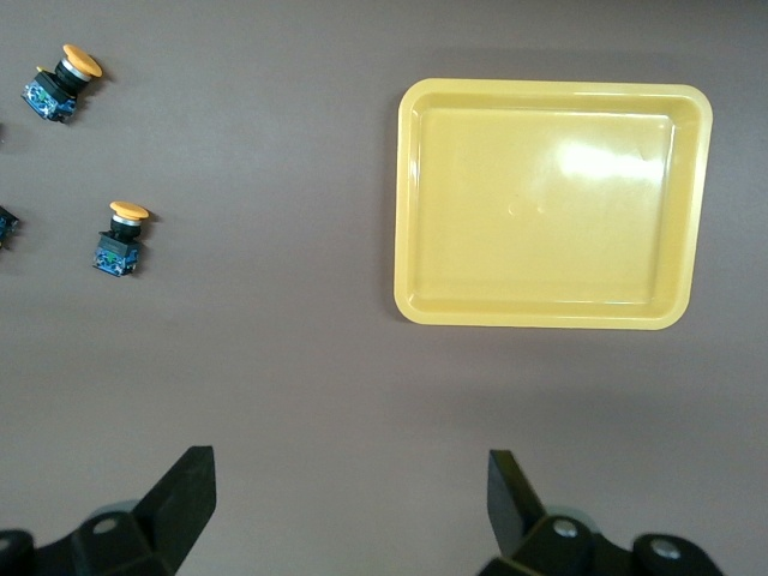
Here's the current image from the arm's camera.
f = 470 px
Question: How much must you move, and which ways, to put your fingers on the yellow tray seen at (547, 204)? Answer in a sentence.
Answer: To touch the yellow tray seen at (547, 204), the robot must shift its gripper 19.9 centimetres to the right, 11.4 centimetres up and 38.2 centimetres forward.

